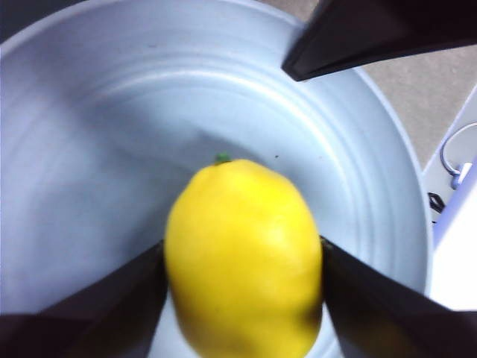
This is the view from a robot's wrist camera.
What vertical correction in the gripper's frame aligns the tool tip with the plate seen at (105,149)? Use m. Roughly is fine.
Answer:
0.03 up
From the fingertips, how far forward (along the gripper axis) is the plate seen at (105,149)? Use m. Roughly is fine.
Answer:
0.04
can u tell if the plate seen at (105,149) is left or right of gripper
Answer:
left
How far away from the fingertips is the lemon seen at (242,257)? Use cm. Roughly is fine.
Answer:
3
